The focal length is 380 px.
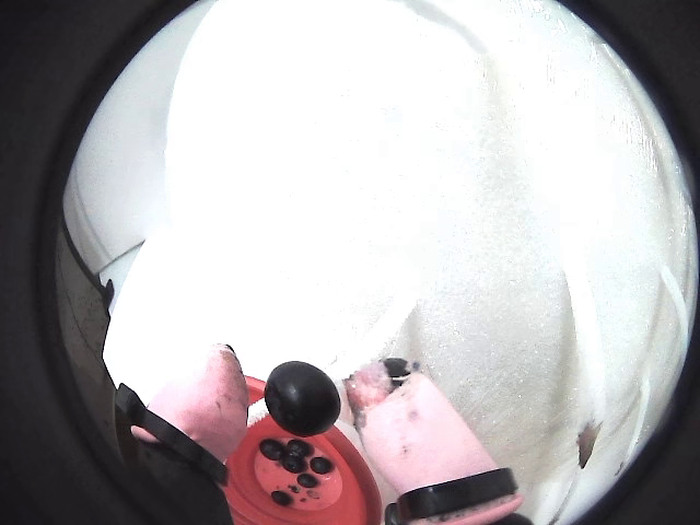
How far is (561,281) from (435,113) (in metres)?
0.08

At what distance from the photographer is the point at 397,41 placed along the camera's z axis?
0.15 m

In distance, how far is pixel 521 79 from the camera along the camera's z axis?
0.474ft

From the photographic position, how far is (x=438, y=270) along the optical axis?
143 mm

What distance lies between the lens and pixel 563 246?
143 millimetres

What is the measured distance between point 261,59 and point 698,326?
19.4 centimetres

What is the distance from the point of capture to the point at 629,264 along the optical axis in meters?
0.14

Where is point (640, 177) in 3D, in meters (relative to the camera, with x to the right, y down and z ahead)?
(0.124, -0.042, 0.146)

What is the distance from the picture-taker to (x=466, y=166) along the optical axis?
0.472 ft

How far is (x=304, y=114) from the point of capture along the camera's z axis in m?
0.15

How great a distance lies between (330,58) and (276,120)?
32 millimetres

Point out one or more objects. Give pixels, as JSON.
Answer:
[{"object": "red cup", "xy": [348, 481]}]

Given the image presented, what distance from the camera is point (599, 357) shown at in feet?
0.47

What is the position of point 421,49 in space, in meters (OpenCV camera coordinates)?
(0.039, -0.091, 0.146)

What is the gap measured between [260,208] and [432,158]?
0.07m
